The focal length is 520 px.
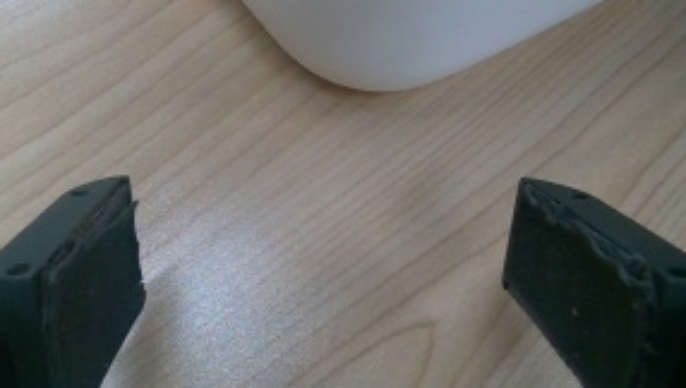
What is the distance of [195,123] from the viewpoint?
136 mm

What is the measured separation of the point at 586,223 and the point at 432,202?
53 mm

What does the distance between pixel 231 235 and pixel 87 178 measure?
3.9 cm

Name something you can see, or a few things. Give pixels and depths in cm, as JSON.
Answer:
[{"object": "white bin", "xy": [430, 3], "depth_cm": 11.2}]

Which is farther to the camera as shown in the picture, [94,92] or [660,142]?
[660,142]

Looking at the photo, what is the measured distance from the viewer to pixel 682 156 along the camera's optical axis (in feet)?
0.51

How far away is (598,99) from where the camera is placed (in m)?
0.16

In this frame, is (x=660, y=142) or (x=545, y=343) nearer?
(x=545, y=343)

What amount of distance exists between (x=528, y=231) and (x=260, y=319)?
59mm

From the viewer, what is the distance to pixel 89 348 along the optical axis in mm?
75

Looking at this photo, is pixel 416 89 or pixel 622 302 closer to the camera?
pixel 622 302

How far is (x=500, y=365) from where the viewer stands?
12.0cm

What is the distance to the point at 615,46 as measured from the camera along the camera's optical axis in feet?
0.56

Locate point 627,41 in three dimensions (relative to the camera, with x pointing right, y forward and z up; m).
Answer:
(0.088, 0.173, 0.047)

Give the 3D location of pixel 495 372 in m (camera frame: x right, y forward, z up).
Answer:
(0.034, 0.119, -0.040)

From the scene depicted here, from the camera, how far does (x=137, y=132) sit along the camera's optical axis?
0.13 meters

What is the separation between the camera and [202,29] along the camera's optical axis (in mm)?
150

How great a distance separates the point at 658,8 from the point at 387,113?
104 millimetres
